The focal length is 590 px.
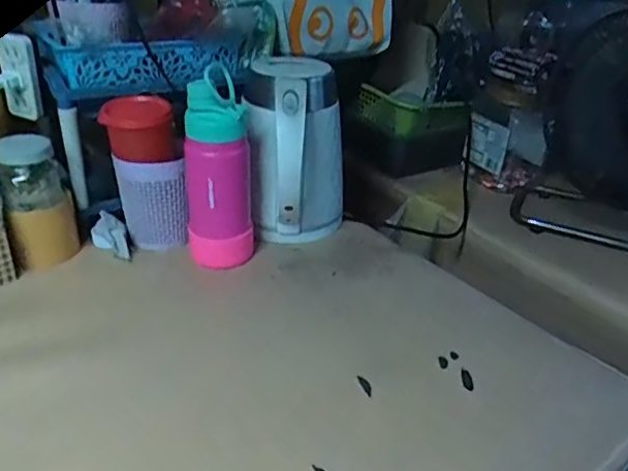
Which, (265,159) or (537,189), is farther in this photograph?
(537,189)

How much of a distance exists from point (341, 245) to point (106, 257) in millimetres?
288

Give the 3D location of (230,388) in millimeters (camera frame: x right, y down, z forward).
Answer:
(-76, 141, 553)

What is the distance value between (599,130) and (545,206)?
0.223 metres

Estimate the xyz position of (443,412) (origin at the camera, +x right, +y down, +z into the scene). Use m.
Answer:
(0.117, 0.160, 0.529)

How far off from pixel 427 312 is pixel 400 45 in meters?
0.639

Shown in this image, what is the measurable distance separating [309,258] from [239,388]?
0.228 metres

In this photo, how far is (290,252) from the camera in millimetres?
757

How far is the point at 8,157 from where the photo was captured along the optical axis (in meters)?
0.672

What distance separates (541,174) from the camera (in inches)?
37.92

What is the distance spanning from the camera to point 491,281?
845mm

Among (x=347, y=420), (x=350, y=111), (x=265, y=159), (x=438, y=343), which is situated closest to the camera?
(x=347, y=420)

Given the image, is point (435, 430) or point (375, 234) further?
point (375, 234)

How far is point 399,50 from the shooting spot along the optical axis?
1.088 meters

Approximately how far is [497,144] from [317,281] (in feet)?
1.482

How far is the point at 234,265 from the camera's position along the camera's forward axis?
71.9 centimetres

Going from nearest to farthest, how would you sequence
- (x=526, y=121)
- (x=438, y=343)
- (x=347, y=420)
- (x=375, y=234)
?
1. (x=347, y=420)
2. (x=438, y=343)
3. (x=375, y=234)
4. (x=526, y=121)

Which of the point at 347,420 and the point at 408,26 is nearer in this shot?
the point at 347,420

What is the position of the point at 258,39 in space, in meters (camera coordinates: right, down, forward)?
(-0.074, -0.262, 0.803)

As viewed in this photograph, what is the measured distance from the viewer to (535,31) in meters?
0.942

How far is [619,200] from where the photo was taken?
87.2 centimetres

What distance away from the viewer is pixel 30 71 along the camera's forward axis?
72.0cm

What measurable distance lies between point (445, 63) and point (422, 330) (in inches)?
23.13
